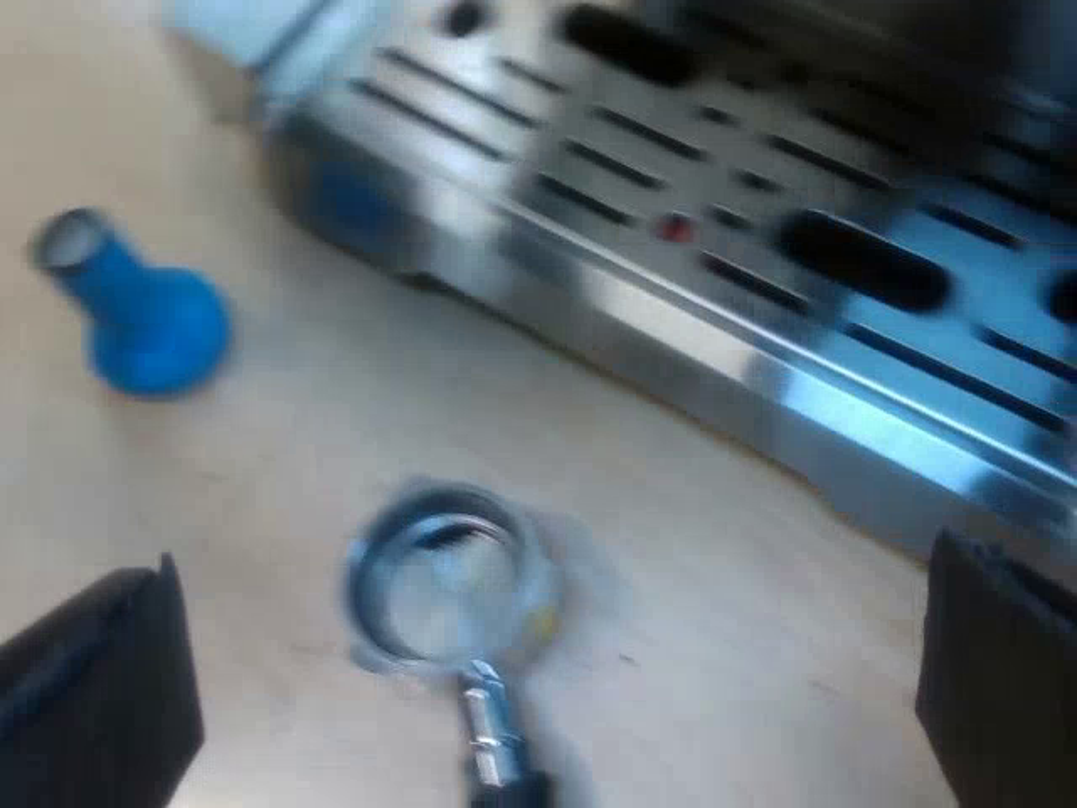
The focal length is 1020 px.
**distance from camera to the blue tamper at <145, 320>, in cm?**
35.2cm.

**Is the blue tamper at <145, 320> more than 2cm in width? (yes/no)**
Yes.

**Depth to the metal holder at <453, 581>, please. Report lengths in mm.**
335mm.

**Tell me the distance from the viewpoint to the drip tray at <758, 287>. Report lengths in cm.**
30.4cm.

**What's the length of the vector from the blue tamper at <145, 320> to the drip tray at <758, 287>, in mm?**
205mm.

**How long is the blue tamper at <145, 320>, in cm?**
7.5cm.

